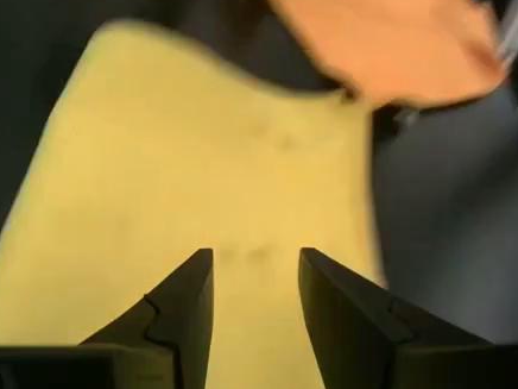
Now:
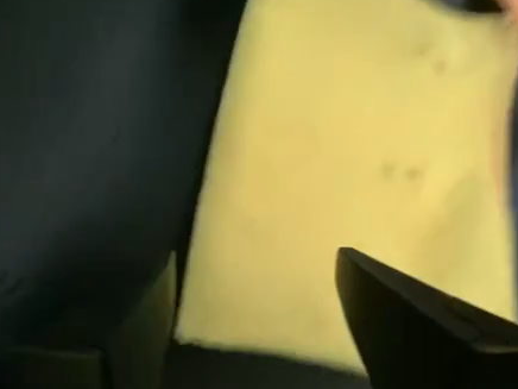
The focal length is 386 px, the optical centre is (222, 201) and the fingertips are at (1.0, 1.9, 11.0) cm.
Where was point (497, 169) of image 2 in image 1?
[360, 242]
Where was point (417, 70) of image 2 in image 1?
[257, 150]
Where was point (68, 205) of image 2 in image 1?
out of view
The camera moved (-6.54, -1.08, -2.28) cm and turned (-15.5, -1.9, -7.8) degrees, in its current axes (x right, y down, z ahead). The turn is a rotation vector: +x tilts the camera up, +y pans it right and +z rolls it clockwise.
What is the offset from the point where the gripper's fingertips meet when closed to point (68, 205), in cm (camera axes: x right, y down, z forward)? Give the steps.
Match in image 1: out of view, so can't triangulate
Depth by eye ≈ 14.7 cm
Right of the camera = (x − centre x) × depth / focal length = (68 − 222) × 14.7 / 386 = -5.9 cm
Down from the camera = (y − centre y) × depth / focal length = (205 − 201) × 14.7 / 386 = 0.2 cm
From the fingertips = (right, down, depth) − fingertips = (-5.9, 0.2, 14.7) − (1.0, 1.9, 11.0) = (-6.9, -1.7, 3.7) cm
Would closing now pinch that exact spot? no
